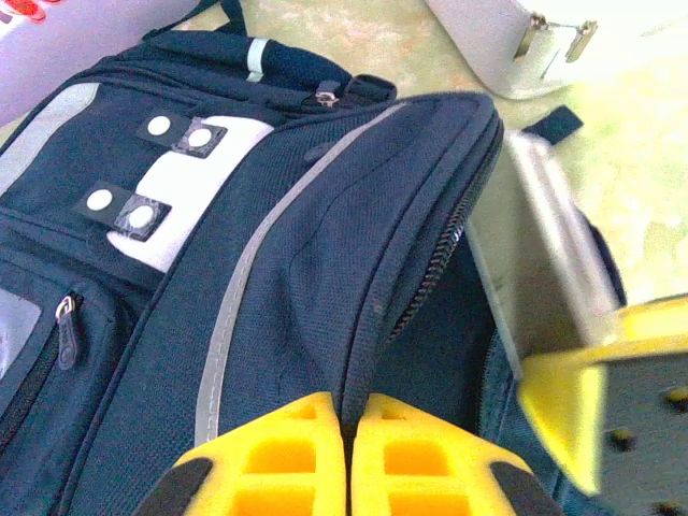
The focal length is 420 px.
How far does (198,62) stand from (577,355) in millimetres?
319

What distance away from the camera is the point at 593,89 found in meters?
0.365

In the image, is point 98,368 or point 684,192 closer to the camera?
point 98,368

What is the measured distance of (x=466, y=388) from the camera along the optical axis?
0.688 feet

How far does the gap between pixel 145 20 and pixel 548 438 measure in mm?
462

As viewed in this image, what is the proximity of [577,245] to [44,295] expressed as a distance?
0.825 ft

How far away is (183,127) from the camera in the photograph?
26.5 centimetres

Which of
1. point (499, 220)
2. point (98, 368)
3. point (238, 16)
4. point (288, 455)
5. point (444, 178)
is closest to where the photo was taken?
point (288, 455)

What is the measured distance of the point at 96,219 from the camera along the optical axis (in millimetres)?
237

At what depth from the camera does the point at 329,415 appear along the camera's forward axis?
77 millimetres

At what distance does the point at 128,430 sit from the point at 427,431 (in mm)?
154

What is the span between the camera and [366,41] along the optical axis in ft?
1.272

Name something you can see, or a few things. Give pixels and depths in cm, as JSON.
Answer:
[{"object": "white zip case", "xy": [505, 55], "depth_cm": 32.3}]

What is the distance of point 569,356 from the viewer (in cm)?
11.4

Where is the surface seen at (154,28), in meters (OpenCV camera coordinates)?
(-0.184, -0.223, 0.406)

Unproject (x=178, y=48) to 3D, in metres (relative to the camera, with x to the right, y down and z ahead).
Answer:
(-0.125, -0.158, 0.317)

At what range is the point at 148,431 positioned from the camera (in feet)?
0.560

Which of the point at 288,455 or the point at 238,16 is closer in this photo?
the point at 288,455
